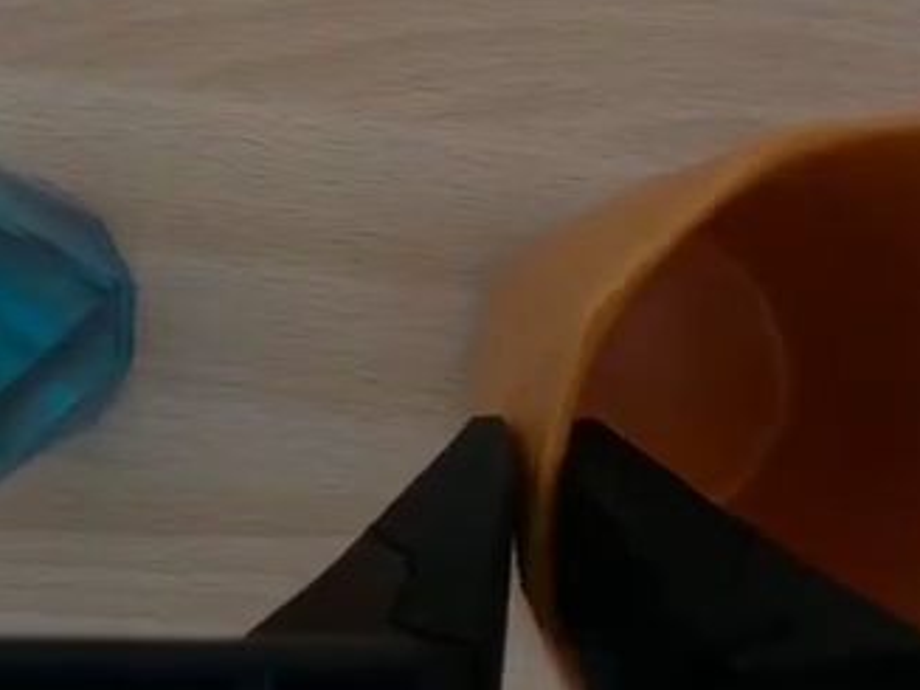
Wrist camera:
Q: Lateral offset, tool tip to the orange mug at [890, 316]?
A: 6.5 cm to the right
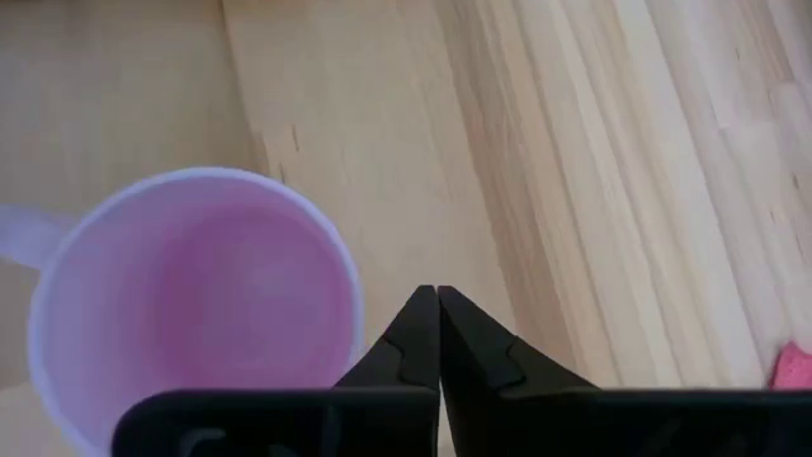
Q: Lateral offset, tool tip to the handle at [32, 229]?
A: 18.0 cm to the left
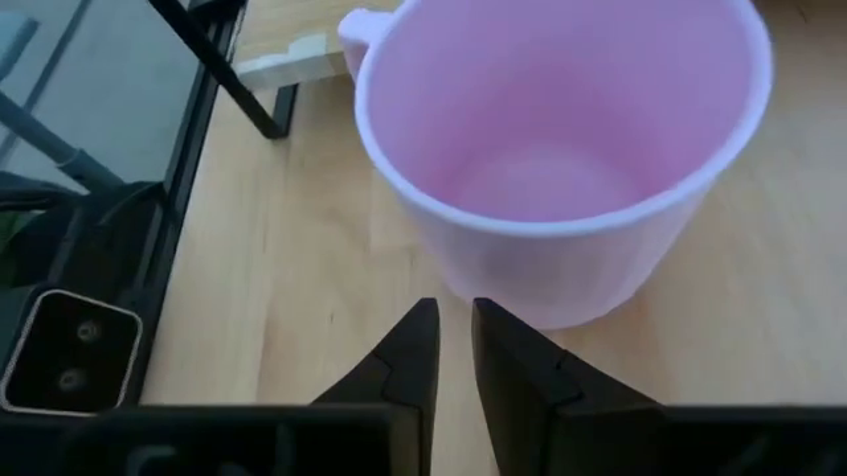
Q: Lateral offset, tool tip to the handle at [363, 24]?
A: 2.9 cm to the left
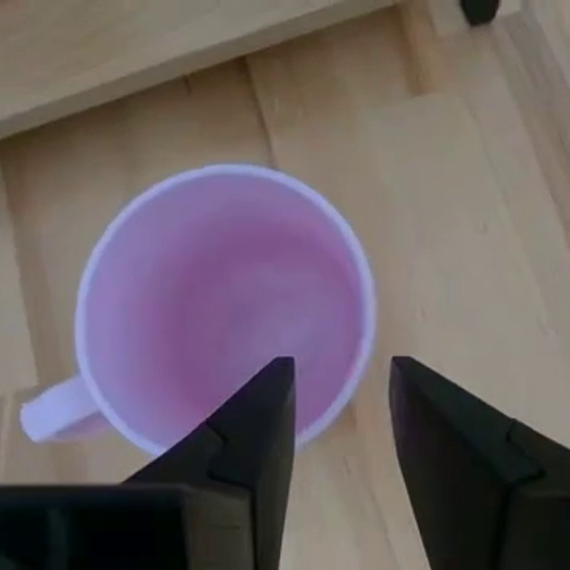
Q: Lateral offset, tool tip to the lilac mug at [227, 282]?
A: 4.1 cm to the left
